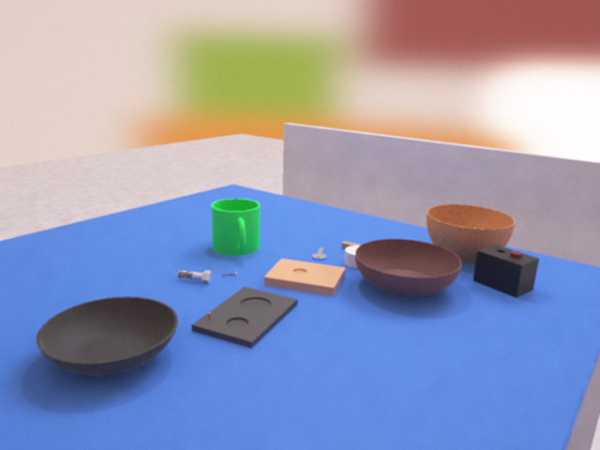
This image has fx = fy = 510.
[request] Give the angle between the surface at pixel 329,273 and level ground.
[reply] ~0°
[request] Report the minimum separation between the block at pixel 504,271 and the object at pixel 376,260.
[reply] ~4.0 centimetres
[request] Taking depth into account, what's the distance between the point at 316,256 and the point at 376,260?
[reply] ~11.2 centimetres
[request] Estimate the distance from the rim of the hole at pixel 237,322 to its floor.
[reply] ~0.3 centimetres
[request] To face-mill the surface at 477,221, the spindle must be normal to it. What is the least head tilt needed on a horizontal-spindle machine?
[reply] ~15°
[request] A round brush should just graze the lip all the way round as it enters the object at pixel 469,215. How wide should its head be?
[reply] ~15.1 centimetres
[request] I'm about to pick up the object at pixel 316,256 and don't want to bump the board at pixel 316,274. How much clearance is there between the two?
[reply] ~4.9 centimetres
